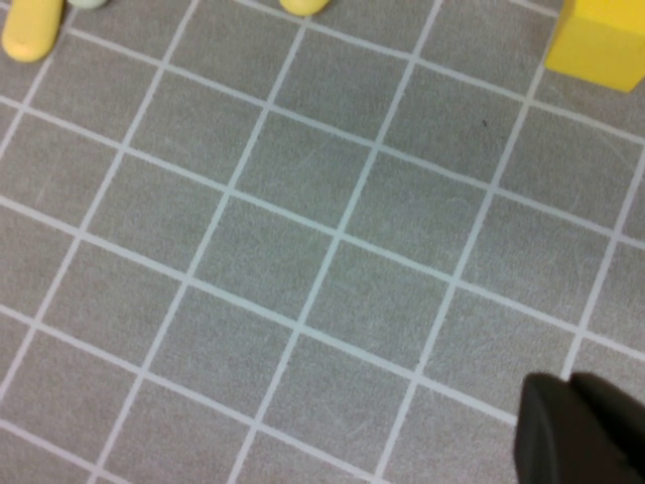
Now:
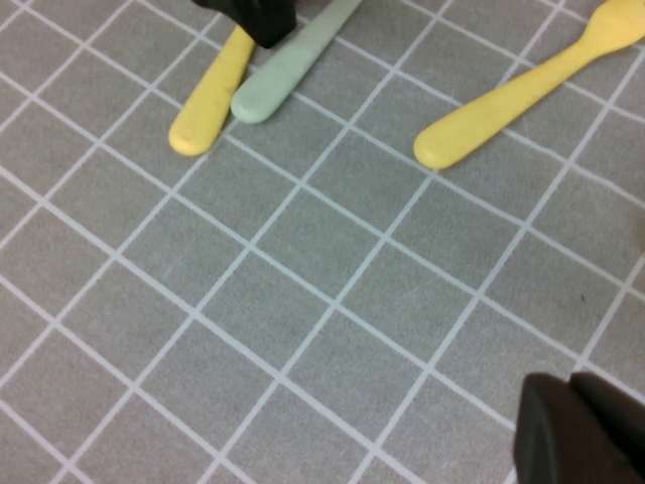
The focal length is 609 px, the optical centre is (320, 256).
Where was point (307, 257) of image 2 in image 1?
[189, 146]
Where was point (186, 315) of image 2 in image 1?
[72, 237]
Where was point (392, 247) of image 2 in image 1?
[277, 115]
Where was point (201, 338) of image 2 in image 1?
[93, 258]
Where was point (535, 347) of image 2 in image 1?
[443, 186]
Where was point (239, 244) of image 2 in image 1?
[111, 148]
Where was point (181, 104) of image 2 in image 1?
[9, 4]
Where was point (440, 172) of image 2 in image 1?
[314, 18]
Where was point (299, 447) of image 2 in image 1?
[222, 343]
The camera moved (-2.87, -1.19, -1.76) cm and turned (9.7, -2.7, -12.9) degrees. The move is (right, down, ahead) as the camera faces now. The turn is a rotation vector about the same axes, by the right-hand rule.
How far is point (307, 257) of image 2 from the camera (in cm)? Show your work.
In image 1: (189, 146)
Lens distortion: small
With the camera's turn undone = (189, 146) rotated by (-9.7, 2.7, 12.9) degrees = (236, 227)
Disparity in x = 236 − 307 = -71 px
Pixels from centre = 236 − 320 = -84 px
Depth = (focal length × move right − pixels from centre × move ahead) ÷ disparity = (609 × (-2.87) − (-84) × (-1.76)) ÷ (-71) = (-1747.83 − 147.84) ÷ (-71) = -1895.67 ÷ (-71) = 26.7 cm
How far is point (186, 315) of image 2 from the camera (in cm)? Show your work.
In image 1: (72, 237)
Lens distortion: small
With the camera's turn undone = (72, 237) rotated by (-9.7, 2.7, 12.9) degrees = (103, 288)
Disparity in x = 103 − 186 = -83 px
Pixels from centre = 103 − 320 = -217 px
Depth = (focal length × move right − pixels from centre × move ahead) ÷ disparity = (609 × (-2.87) − (-217) × (-1.76)) ÷ (-83) = (-1747.83 − 381.92) ÷ (-83) = -2129.75 ÷ (-83) = 25.7 cm
